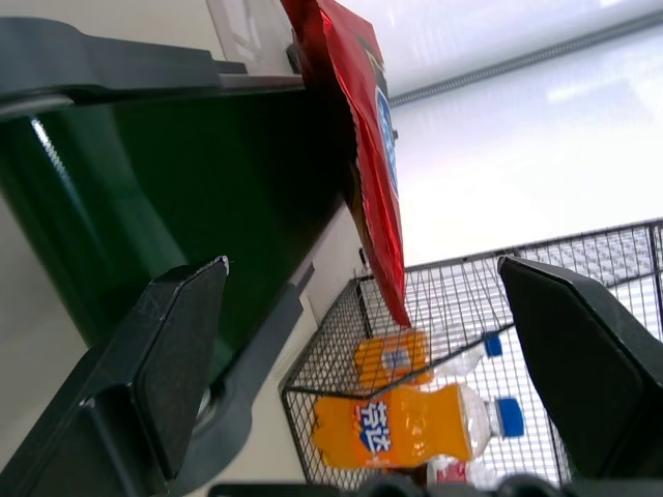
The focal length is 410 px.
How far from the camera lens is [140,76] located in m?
0.100

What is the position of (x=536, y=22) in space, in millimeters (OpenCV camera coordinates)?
(381, -425, 752)

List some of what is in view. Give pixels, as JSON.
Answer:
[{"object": "red chip bag", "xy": [365, 134]}]

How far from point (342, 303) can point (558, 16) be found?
691mm

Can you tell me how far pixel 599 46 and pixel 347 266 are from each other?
2.200ft

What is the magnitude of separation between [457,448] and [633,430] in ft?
0.929

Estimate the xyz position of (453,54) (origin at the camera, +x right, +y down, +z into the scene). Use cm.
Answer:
(24.3, -39.0, 80.7)

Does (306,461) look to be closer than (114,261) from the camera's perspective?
No

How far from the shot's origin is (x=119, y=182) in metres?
0.090

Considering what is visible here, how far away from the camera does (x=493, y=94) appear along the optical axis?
0.820m

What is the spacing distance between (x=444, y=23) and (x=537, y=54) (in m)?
0.185

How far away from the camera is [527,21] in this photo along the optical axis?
753 mm

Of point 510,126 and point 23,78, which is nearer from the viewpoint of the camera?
point 23,78

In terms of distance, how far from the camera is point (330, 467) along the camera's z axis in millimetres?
353

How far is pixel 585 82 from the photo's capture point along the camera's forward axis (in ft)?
2.537

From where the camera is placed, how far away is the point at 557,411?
0.080 m

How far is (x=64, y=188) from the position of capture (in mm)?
79

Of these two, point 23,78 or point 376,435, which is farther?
point 376,435
